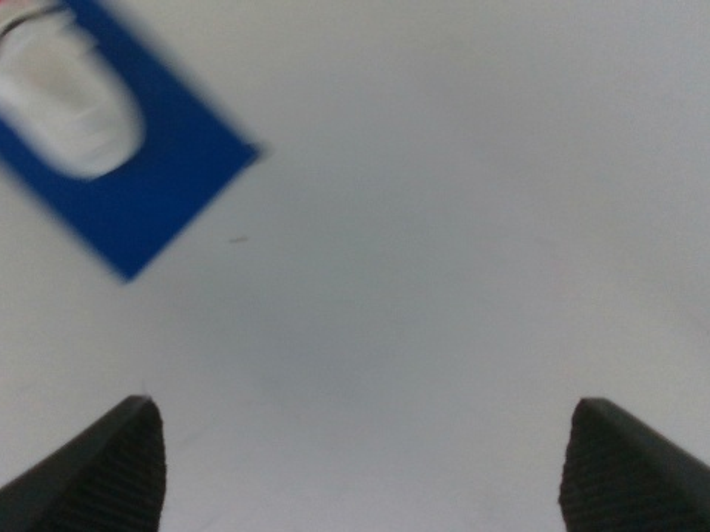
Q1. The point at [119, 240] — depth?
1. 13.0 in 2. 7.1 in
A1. 1.

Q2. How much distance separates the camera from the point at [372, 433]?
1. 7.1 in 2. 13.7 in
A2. 2.

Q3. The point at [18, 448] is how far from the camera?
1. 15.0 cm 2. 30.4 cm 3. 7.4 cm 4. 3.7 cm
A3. 2.

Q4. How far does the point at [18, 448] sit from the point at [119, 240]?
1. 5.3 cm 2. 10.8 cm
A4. 2.

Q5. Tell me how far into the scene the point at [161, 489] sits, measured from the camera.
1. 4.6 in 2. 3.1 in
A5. 1.

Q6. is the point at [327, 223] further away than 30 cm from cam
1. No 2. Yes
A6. 2.

